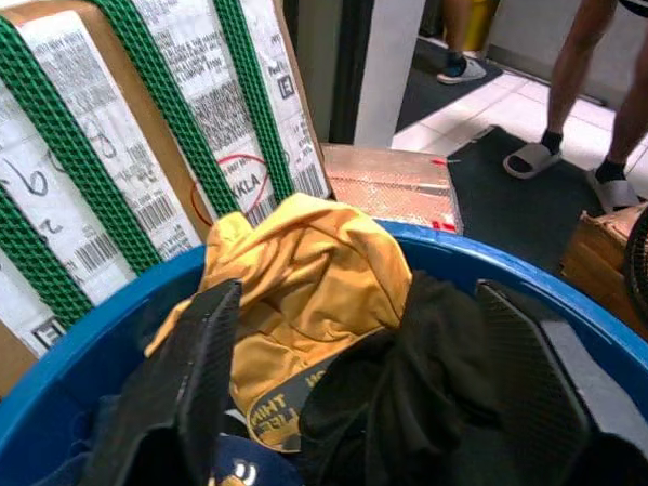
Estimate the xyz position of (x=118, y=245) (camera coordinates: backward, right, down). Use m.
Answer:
(-0.205, -0.097, 0.001)

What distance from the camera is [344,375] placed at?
212 millimetres

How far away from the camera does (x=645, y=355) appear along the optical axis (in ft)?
0.647

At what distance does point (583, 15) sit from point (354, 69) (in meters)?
0.652

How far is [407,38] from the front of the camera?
3.361 feet

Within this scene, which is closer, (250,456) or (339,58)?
(250,456)

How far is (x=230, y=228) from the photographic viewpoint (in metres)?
0.211

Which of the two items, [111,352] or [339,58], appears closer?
[111,352]

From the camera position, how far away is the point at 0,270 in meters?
0.173

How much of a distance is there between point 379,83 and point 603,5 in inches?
23.42

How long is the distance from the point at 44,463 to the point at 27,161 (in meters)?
0.119

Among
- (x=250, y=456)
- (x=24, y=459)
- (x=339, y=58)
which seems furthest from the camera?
(x=339, y=58)

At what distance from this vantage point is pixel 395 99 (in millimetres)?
1137

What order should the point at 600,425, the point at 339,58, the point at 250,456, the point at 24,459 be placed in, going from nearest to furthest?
the point at 600,425 → the point at 24,459 → the point at 250,456 → the point at 339,58

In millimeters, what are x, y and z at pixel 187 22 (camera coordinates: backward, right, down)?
(-210, -67, -108)

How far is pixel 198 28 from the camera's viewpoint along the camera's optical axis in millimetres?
215

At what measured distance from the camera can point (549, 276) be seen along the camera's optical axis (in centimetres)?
22.8

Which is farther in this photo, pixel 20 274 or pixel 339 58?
pixel 339 58

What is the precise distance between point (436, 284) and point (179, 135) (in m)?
0.147

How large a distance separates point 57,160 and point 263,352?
0.429 feet

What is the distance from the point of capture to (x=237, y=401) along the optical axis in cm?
23.4

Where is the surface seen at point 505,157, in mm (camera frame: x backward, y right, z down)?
(-1402, 582, -275)

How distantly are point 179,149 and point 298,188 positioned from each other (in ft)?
0.288
